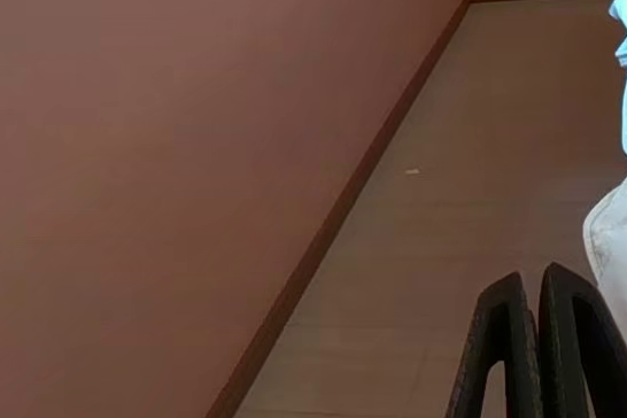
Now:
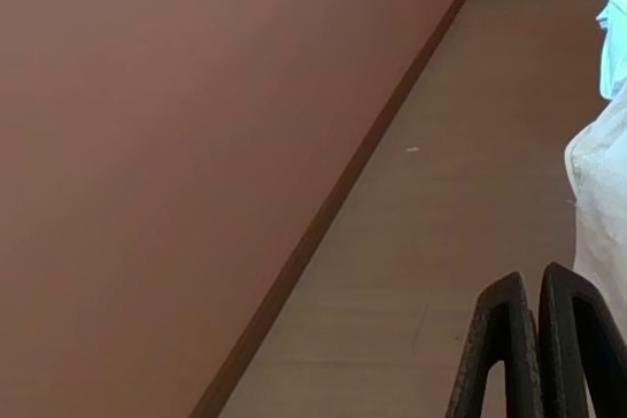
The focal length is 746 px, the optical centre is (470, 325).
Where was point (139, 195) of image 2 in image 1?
[111, 240]
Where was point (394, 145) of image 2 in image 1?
[394, 166]
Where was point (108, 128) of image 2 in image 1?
[75, 168]
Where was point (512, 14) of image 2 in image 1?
[518, 25]
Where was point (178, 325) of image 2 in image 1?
[156, 377]
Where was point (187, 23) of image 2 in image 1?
[167, 48]
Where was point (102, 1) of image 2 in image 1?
[68, 29]
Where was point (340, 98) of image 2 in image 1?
[336, 119]
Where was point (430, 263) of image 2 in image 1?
[430, 298]
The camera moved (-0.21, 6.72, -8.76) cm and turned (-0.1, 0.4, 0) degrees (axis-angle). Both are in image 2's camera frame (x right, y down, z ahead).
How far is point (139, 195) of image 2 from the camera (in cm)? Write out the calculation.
Same point in image 1: (111, 240)
Lens distortion: small
With the camera's turn undone = (111, 240) rotated by (0.1, -0.4, 0) degrees = (104, 238)
Parallax in y = 238 − 195 = 43 px
Pixels from centre = 238 − 325 = -87 px
Depth = (focal length × move down − pixels from centre × move ahead) ÷ parallax = (746 × 6.72 − (-87) × (-8.76)) ÷ 43 = (5013.12 − 762.12) ÷ 43 = 4251 ÷ 43 = 98.9 cm
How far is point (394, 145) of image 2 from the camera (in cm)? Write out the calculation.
Same point in image 1: (394, 166)
Lens distortion: small
With the camera's turn undone = (394, 166) rotated by (0.1, -0.4, 0) degrees = (389, 165)
Parallax in y = 165 − 145 = 20 px
Pixels from centre = 165 − 325 = -160 px
Depth = (focal length × move down − pixels from centre × move ahead) ÷ parallax = (746 × 6.72 − (-160) × (-8.76)) ÷ 20 = (5013.12 − 1401.6) ÷ 20 = 3611.52 ÷ 20 = 180.6 cm
